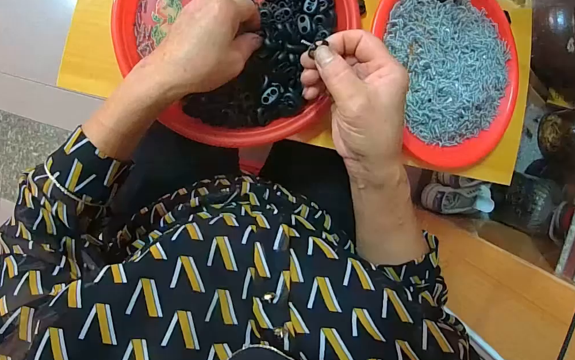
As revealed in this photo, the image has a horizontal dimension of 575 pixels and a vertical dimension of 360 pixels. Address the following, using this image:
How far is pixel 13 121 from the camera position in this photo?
2.418ft

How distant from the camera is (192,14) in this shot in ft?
0.805

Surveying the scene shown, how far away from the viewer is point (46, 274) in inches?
8.43

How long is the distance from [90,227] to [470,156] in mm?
435

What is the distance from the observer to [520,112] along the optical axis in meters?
0.424

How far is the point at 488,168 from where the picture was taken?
0.428 meters

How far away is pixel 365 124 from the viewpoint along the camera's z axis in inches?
9.62

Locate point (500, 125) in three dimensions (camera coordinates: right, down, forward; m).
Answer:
(0.290, -0.056, 0.409)

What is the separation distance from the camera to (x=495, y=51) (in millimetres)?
371

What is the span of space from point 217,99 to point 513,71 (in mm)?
385

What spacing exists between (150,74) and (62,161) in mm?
105

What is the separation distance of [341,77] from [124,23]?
21.2cm

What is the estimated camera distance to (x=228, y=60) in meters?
0.260

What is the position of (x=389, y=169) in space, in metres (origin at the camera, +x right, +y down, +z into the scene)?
(0.079, -0.006, 0.270)

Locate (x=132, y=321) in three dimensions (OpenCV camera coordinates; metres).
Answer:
(-0.087, 0.089, 0.187)

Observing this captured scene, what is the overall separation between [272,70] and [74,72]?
209 millimetres

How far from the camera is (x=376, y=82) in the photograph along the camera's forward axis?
0.247 m
